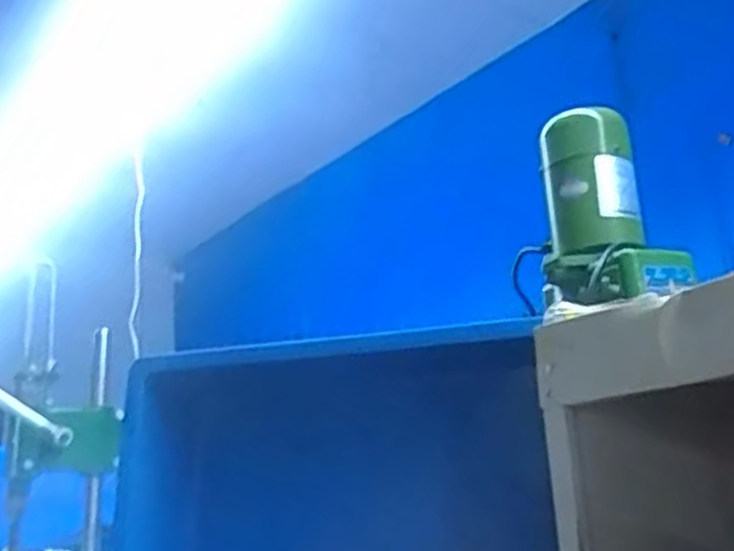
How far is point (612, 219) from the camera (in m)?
0.823
